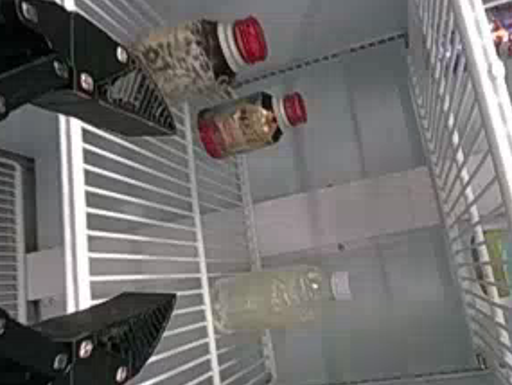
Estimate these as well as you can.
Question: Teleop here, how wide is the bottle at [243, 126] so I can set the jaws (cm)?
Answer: 5.7 centimetres.

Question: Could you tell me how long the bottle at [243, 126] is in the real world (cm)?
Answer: 12.7 centimetres.

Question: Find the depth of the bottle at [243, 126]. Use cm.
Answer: 44.9 centimetres.

